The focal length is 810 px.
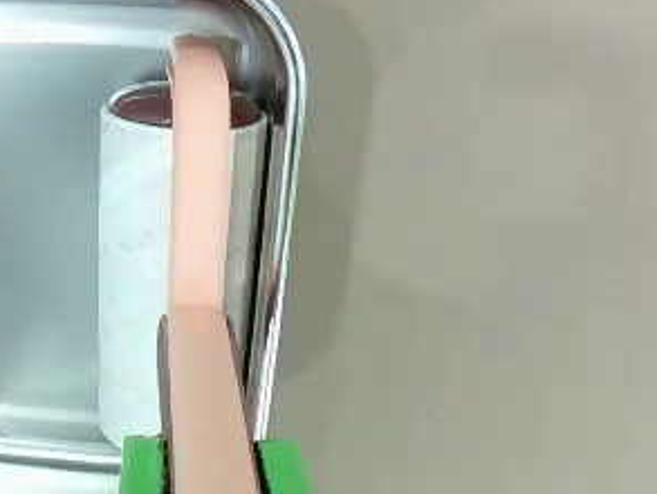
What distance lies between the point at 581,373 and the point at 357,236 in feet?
0.34

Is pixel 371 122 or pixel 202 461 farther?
pixel 371 122

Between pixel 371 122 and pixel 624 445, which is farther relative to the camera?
pixel 624 445

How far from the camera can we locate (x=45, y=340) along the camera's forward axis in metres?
0.26

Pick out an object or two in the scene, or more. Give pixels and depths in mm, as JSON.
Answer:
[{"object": "pink roller handle", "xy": [209, 416], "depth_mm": 143}]

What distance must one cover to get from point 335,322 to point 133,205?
0.09 m

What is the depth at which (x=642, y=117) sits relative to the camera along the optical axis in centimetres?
25.4

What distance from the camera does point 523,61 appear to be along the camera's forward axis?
0.799 ft

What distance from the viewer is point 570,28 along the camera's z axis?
241 millimetres

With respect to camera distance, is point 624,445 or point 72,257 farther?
point 624,445

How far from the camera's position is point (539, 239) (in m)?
0.27

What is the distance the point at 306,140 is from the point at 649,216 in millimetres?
121

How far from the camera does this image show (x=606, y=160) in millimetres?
259

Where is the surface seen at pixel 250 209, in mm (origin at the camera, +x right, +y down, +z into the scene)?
(-20, -10, 214)

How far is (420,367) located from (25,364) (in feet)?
0.45

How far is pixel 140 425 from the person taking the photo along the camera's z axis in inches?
8.90

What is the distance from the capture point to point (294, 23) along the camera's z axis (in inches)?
9.14

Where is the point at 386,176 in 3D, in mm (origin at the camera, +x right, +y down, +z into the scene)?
(18, -22, 253)
